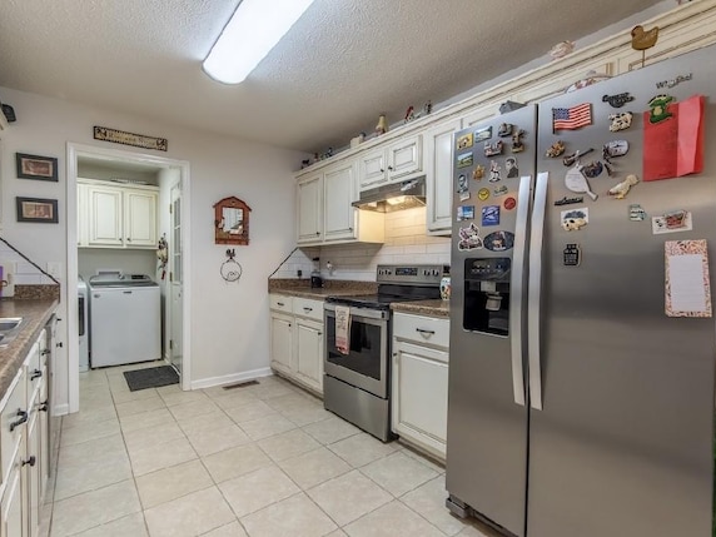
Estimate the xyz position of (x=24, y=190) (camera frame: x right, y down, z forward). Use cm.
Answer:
(-246, -57, 282)

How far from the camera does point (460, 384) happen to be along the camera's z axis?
1.75 m

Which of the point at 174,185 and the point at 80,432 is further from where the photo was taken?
the point at 174,185

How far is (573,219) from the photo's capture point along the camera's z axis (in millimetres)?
1352

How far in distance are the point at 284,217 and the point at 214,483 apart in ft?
8.70

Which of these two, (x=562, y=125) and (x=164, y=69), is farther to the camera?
(x=164, y=69)

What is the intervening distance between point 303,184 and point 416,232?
1485 millimetres

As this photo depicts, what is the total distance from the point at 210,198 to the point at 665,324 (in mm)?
3506

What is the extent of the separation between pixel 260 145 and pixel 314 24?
2083 millimetres

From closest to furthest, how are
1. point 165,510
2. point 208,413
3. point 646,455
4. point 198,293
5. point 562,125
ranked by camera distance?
point 646,455 < point 562,125 < point 165,510 < point 208,413 < point 198,293

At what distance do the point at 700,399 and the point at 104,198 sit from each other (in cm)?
544

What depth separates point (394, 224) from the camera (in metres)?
3.34

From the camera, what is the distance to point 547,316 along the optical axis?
1411 millimetres

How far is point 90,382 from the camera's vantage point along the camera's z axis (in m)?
3.73

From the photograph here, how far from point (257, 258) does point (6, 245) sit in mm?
1894

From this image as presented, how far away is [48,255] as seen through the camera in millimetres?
2916

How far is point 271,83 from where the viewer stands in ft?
8.55

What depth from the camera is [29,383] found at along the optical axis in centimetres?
132

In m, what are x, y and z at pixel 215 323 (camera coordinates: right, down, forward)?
(-1.37, 0.53, 3.68)

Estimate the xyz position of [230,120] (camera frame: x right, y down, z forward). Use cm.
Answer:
(-110, -128, 330)

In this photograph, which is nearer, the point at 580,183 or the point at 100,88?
the point at 580,183

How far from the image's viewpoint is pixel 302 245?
162 inches

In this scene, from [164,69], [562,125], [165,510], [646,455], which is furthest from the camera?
[164,69]
